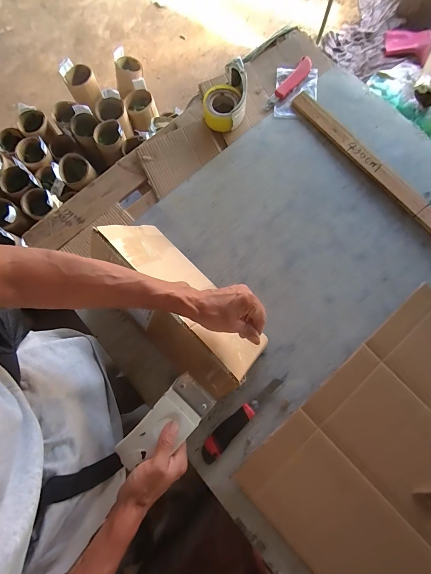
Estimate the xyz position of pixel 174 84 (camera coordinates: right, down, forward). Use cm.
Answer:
(-23.9, -117.3, 171.8)

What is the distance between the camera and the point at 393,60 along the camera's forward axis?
1639mm

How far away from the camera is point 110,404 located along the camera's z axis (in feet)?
1.703

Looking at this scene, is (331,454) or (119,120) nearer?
(331,454)

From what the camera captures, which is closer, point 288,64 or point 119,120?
point 288,64

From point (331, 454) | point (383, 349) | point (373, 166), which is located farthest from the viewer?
point (373, 166)

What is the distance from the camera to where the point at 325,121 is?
29.68 inches

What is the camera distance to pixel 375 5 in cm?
171.3

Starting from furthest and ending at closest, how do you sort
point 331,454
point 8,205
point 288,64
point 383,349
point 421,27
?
point 421,27 > point 8,205 > point 288,64 > point 383,349 > point 331,454

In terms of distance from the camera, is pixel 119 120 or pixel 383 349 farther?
pixel 119 120

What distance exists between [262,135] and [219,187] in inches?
7.18

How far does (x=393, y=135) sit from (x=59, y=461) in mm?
959

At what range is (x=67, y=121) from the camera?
1.284 meters

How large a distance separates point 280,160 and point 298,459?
2.216 ft

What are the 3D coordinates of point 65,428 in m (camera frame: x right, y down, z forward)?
(-0.192, 0.181, 0.380)

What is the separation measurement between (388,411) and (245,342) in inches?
13.69

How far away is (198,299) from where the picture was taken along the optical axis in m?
0.435

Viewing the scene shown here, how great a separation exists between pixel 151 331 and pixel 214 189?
14.79 inches

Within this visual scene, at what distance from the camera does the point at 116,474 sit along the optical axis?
48.1cm

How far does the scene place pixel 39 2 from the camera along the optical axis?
1833mm

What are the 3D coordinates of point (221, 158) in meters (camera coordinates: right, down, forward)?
(0.015, -0.323, 0.747)

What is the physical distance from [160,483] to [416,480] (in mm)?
529

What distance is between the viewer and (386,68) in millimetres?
1633
